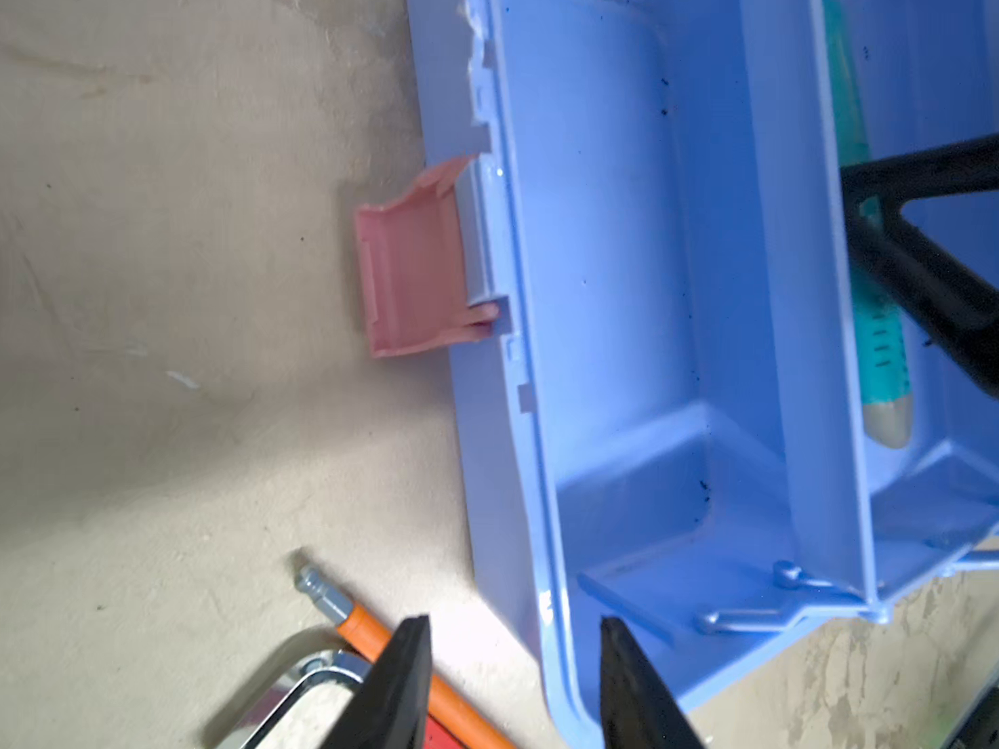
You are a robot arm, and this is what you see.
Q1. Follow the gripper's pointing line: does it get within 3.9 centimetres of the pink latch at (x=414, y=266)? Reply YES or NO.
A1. NO.

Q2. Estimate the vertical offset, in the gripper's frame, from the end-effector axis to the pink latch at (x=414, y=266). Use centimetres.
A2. Up 5.4 centimetres.

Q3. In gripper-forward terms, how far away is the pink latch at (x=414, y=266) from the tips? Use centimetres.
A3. Roughly 8.5 centimetres.

